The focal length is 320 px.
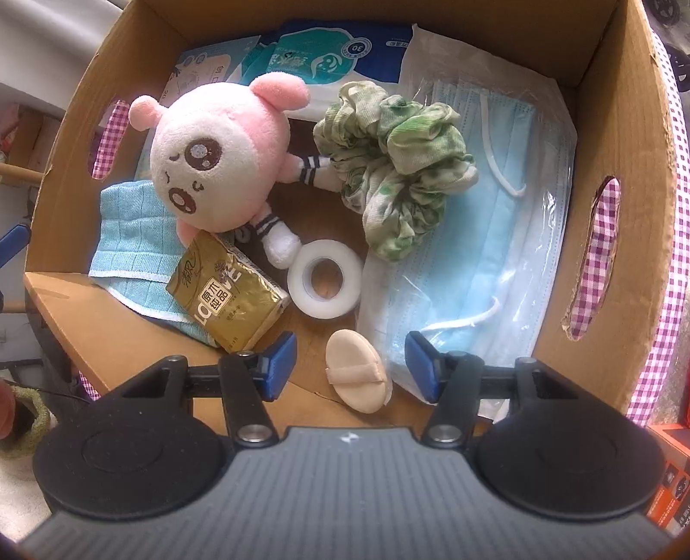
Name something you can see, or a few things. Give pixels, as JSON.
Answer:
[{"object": "cardboard box", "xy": [642, 267]}]

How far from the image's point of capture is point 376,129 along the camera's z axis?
15.4cm

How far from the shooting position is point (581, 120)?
0.16 m

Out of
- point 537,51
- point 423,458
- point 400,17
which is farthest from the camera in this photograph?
point 400,17

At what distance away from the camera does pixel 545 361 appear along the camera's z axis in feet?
0.45

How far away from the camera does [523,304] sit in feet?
0.54

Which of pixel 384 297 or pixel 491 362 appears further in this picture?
pixel 384 297

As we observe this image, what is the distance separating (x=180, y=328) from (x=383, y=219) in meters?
0.17

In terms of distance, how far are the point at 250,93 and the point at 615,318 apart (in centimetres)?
20.5

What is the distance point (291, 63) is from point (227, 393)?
0.21 metres

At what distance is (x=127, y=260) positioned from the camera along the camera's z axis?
0.23 metres

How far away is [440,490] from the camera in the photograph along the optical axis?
3.9 cm

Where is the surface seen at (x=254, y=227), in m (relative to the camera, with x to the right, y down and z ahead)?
(-0.066, -0.025, 0.217)

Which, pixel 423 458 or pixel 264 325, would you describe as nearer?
pixel 423 458

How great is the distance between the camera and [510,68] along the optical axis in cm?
17.0

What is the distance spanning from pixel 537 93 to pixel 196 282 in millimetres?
263

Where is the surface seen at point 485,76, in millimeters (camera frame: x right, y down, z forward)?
(88, -120, 169)

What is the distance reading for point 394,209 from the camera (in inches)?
6.39
